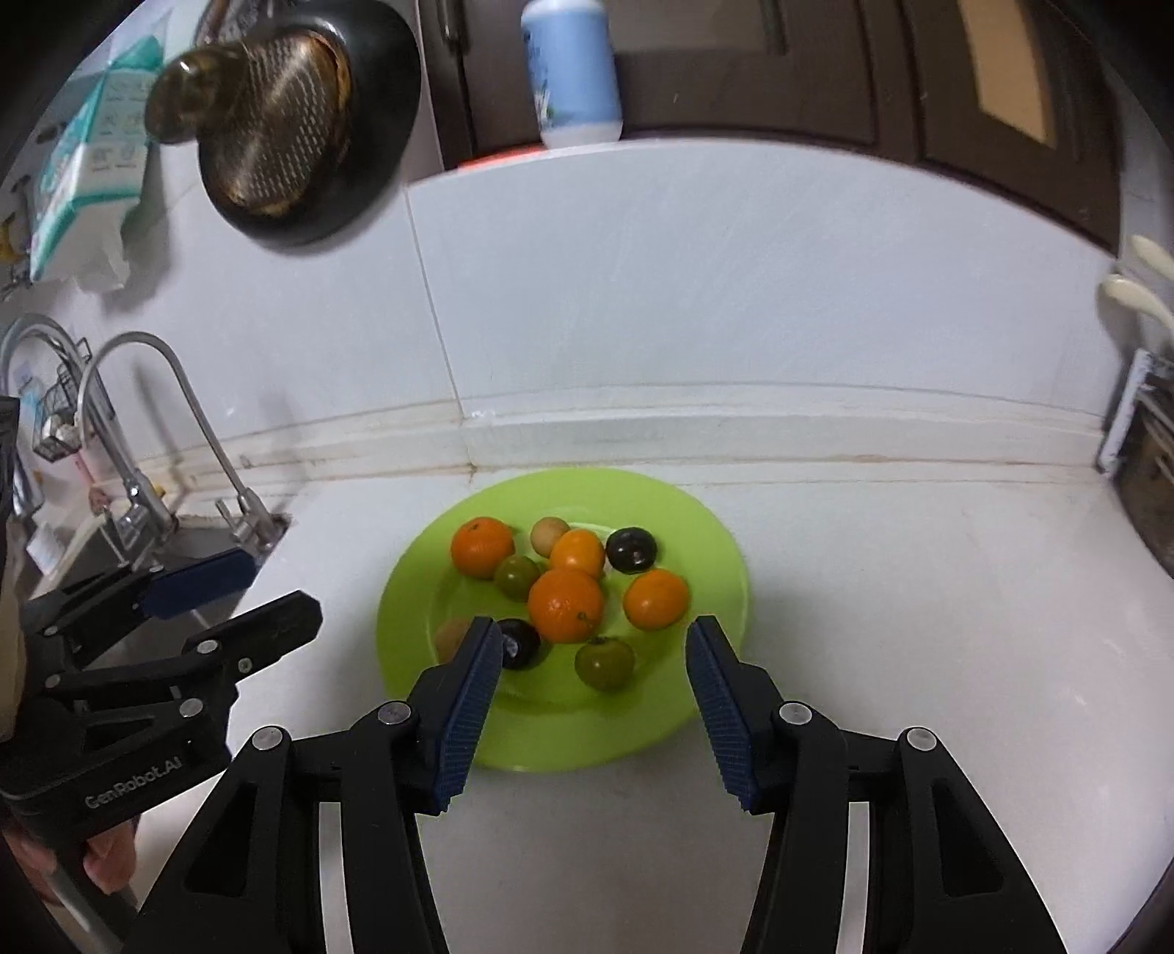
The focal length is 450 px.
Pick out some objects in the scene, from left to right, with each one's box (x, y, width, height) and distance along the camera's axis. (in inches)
- metal faucet: [78, 331, 205, 221]; 13.9 in
- green plate: [376, 468, 372, 303]; 8.0 in
- brown round fruit: [433, 617, 40, 47]; 9.3 in
- orange fruit: [450, 517, 65, 63]; 10.6 in
- green fruit: [494, 555, 48, 47]; 10.2 in
- black round fruit: [498, 619, 44, 51]; 8.8 in
- orange fruit: [527, 569, 78, 74]; 8.9 in
- brown round fruit: [530, 517, 40, 41]; 11.1 in
- orange fruit: [550, 529, 55, 49]; 10.2 in
- green fruit: [575, 636, 60, 56]; 8.2 in
- black round fruit: [605, 527, 53, 48]; 10.3 in
- orange fruit: [622, 568, 68, 63]; 9.1 in

